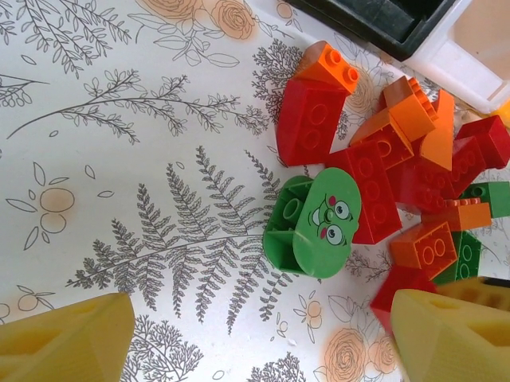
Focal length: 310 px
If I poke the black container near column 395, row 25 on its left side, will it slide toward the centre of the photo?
no
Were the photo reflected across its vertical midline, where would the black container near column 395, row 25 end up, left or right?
left
